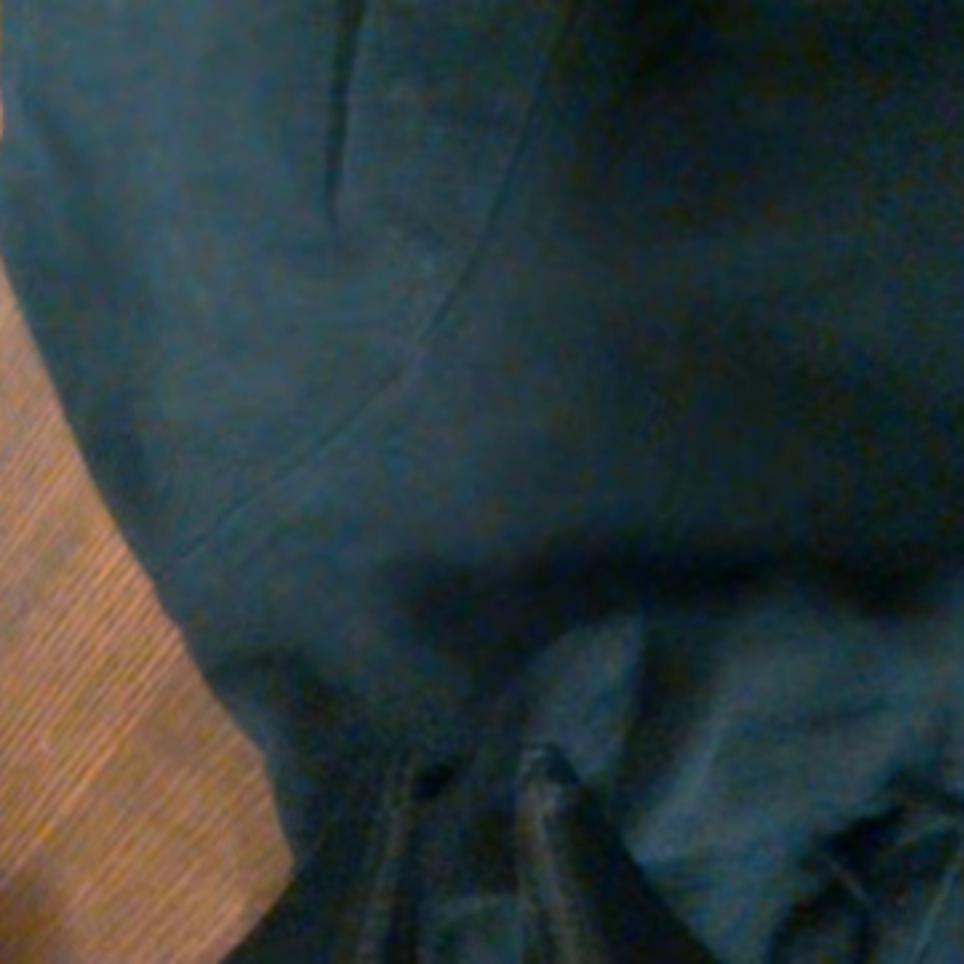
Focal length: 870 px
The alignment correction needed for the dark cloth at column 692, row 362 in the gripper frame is 3.6 cm to the right and 2.7 cm up.
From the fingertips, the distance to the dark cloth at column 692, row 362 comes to 8.0 cm.
